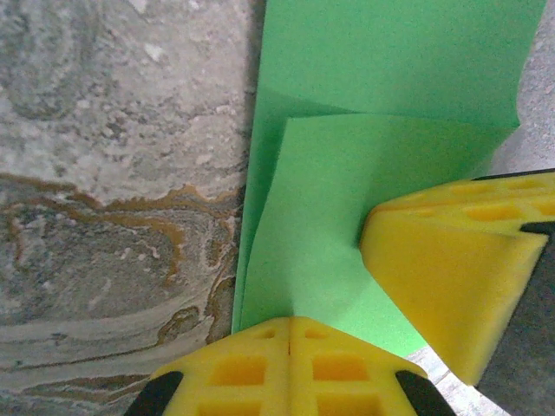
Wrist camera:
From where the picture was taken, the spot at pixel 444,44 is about 83 mm away.
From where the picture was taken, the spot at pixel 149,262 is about 64 mm away.
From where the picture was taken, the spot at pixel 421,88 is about 84 mm away.
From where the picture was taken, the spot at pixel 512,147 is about 125 mm away.
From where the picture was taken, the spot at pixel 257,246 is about 75 mm away.
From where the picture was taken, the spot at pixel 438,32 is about 80 mm away.
